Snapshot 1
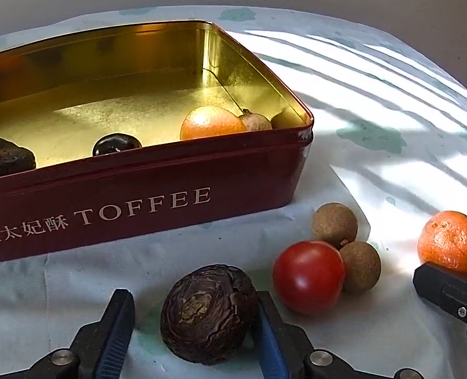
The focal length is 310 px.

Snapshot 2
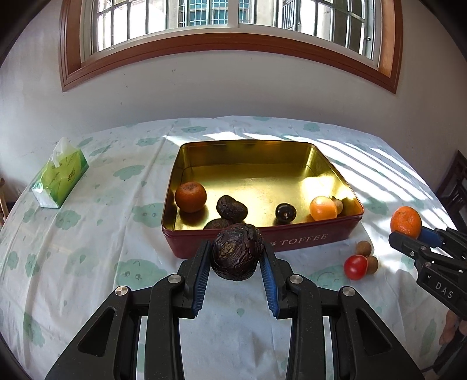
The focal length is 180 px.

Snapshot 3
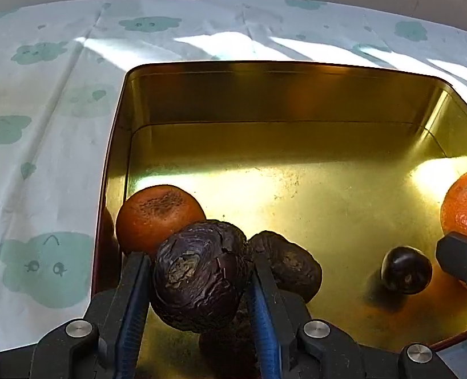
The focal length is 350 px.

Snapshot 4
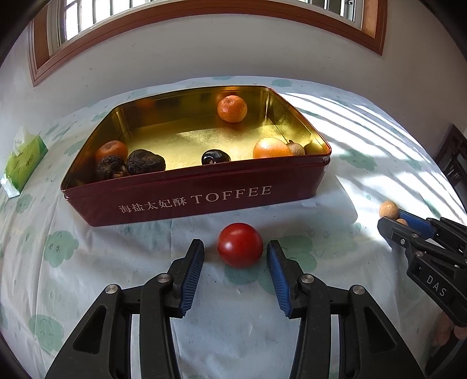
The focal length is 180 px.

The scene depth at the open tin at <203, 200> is 13 cm.
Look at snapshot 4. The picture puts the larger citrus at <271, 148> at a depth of 16 cm.
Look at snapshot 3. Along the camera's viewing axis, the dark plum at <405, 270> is 16 cm out.
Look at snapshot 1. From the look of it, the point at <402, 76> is 38 cm from the camera.
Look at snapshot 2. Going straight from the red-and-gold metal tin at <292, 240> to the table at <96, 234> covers 26 cm.
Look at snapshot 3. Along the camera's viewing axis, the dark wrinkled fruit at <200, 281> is 10 cm out.
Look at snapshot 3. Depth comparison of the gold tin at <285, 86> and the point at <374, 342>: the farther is the gold tin at <285, 86>.
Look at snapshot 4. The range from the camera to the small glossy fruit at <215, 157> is 16 cm.
